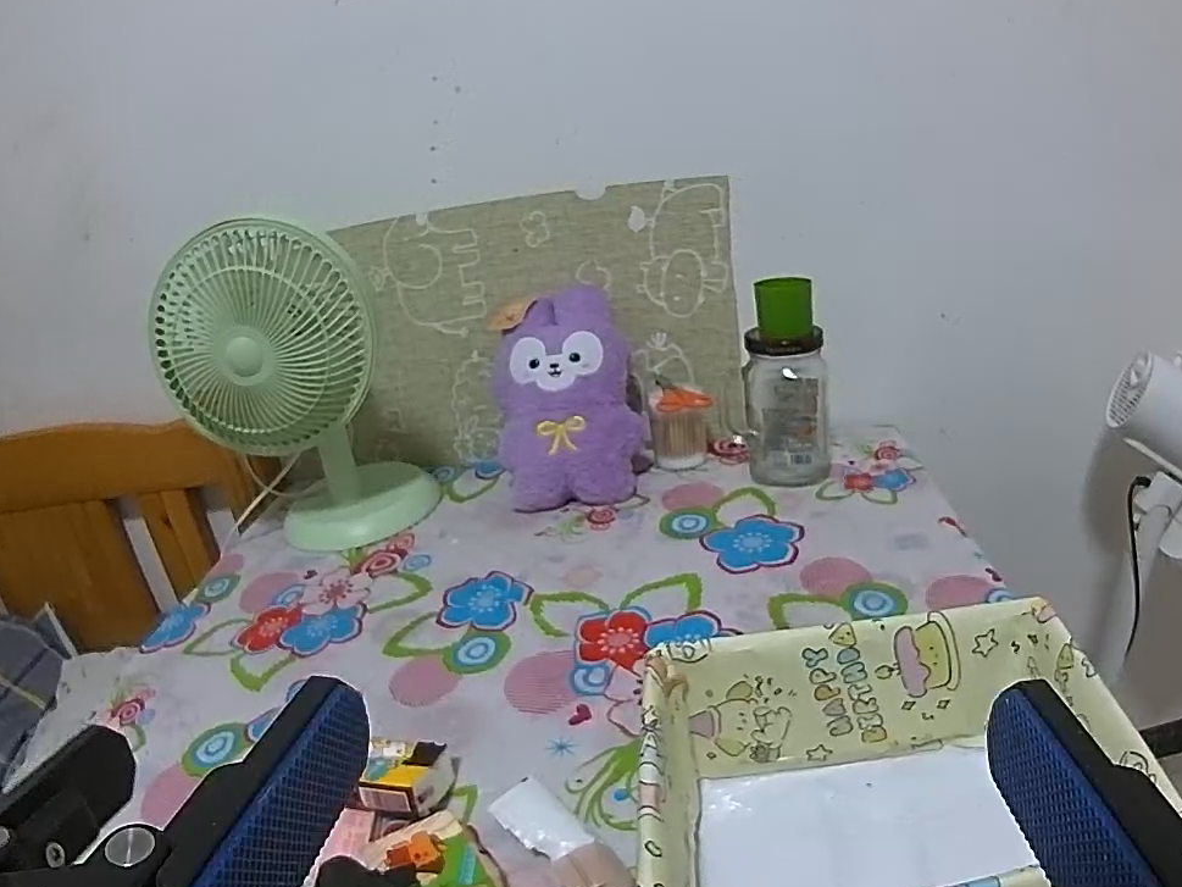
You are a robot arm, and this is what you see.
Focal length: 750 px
If the purple plush toy were picked up and set down at the yellow printed box at [861, 694], it would have traveled across the image to the right.
the depth move for the yellow printed box at [861, 694] to reach the purple plush toy, relative to the camera, is farther
Sliding the yellow printed box at [861, 694] over to the purple plush toy would move it in the image in this vertical direction: up.
